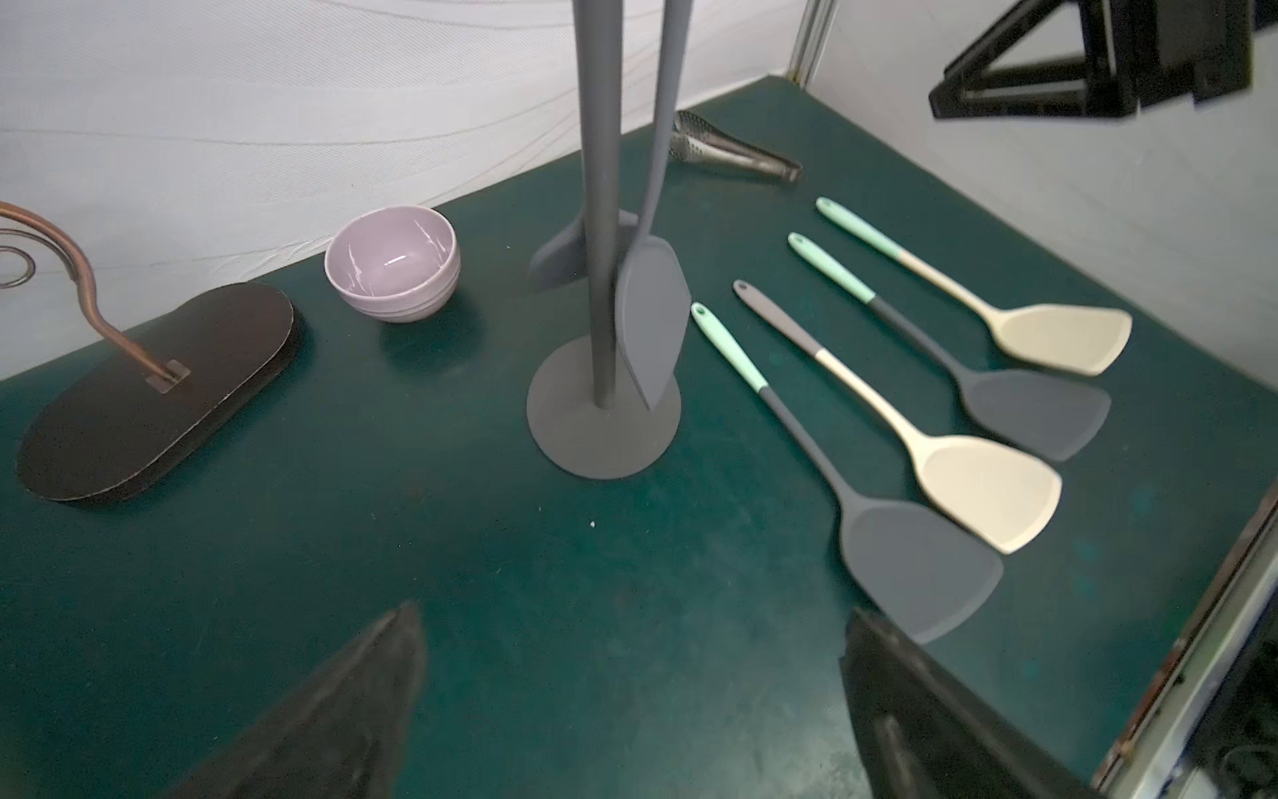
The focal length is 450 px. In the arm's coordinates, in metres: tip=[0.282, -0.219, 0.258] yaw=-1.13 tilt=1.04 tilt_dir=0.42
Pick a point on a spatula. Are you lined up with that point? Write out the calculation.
Spatula: pixel (925, 570)
Spot straight below the gripper: (616, 674)
Offset right in the image ≈ 0.218 m
Offset up in the image ≈ 0.059 m
Image right, in the arm's axes = (cos(yaw), sin(yaw)) = (cos(-1.13), sin(-1.13)) = (0.427, -0.904)
Image up, in the arm's axes = (-sin(yaw), cos(yaw)) = (0.904, 0.427)
Move = offset right · image right + offset up · image up = 0.218 · (0.427, -0.904) + 0.059 · (0.904, 0.427) = (0.146, -0.172) m
New position = tip + move = (0.282, -0.219) + (0.146, -0.172) = (0.428, -0.391) m
Length of the move = √(0.146² + (-0.172)²) = 0.226 m
Lined up (within 0.02 m)? 0.226 ≥ 0.02, so no
